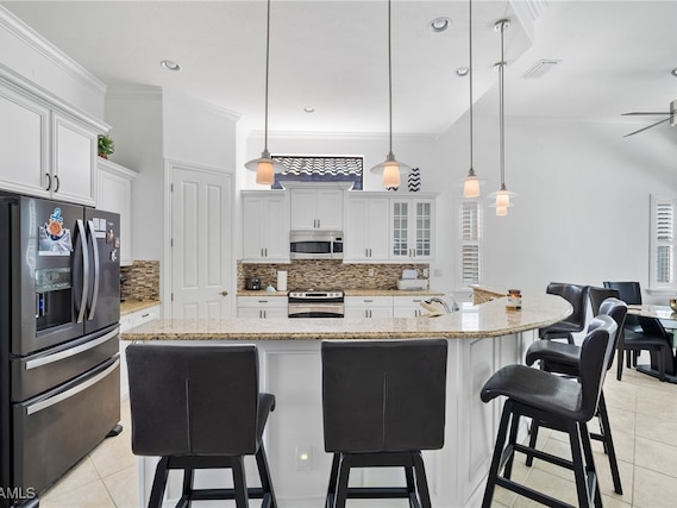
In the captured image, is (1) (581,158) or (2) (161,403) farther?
(1) (581,158)

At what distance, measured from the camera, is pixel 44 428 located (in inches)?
74.8

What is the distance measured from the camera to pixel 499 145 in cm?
518

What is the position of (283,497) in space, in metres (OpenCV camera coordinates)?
(-0.27, 1.21, 1.74)

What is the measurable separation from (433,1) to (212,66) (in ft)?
6.38

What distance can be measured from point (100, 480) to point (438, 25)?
12.4 feet

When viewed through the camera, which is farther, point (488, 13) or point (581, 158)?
point (581, 158)

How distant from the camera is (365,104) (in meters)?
4.01

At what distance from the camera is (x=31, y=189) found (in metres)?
2.08

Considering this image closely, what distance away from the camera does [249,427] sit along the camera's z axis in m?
1.23

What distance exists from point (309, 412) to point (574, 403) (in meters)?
1.18

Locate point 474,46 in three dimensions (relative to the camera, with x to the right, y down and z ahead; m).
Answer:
(1.09, -1.67, 2.84)

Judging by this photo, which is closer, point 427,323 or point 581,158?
point 427,323

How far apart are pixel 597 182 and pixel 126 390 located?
654 cm

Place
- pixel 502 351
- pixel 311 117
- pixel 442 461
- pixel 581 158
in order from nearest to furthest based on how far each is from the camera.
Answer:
1. pixel 442 461
2. pixel 502 351
3. pixel 311 117
4. pixel 581 158

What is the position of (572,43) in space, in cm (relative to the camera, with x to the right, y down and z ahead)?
(210, -189, 318)

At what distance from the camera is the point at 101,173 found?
10.0 feet

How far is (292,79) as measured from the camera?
340cm

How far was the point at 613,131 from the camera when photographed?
17.1 feet

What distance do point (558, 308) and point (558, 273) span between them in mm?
3373

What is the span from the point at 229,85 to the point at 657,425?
4767 mm

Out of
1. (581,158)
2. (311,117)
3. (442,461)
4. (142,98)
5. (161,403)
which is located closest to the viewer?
(161,403)

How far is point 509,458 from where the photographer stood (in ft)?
6.30
